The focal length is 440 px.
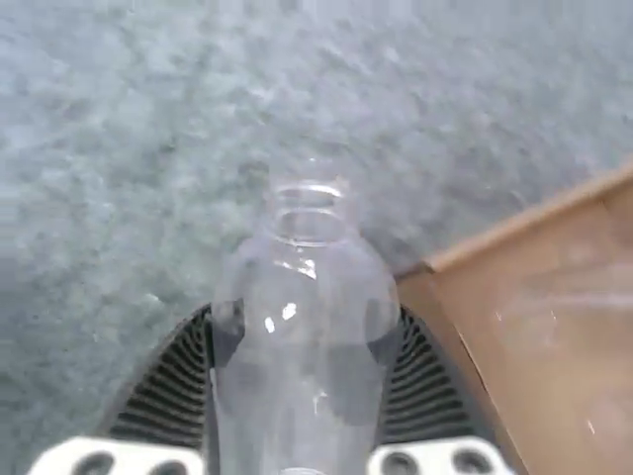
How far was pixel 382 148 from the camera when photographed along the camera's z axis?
24.4 centimetres

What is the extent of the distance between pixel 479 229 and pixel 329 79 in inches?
4.59

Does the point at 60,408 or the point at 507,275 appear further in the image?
the point at 507,275

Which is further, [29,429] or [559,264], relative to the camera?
[559,264]

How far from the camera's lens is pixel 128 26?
23.0 centimetres

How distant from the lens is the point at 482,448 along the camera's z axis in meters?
0.08

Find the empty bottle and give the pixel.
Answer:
(303,296)

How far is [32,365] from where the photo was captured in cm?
18.8

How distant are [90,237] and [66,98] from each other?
70 millimetres

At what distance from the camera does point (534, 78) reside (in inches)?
11.07

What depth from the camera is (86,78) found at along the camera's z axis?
219 millimetres

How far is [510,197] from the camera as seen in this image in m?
0.26

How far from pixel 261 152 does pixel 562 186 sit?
0.18 m

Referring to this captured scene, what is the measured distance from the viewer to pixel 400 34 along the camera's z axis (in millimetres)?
265

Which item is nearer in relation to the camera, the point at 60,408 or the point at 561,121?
the point at 60,408

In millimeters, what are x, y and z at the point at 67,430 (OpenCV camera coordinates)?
(-107, 80, 184)

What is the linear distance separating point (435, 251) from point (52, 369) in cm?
18.6

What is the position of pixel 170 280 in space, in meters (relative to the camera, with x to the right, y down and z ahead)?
(-0.071, 0.019, 0.206)
